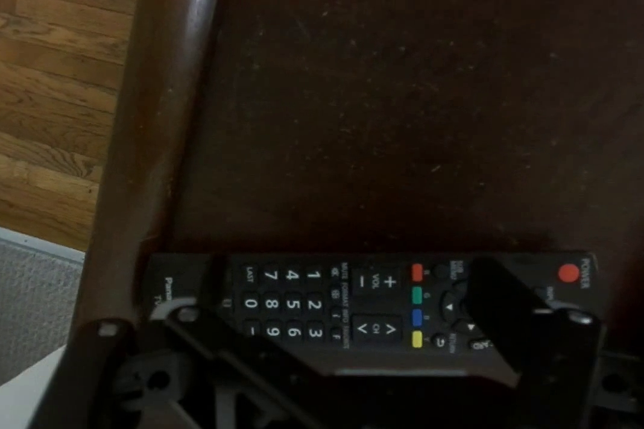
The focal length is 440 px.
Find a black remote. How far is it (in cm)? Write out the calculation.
Pixel: (350, 303)
Edges: (372, 254), (372, 353)
Size in pixels = 353 - 254 = 99 px
Actual size: about 4.8 cm
Depth = focal length * actual size / size in pixels = 440 * 4.8 / 99 = 21.3 cm
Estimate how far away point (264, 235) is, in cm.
24.2
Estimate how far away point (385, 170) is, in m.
0.23
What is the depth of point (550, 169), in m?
0.21
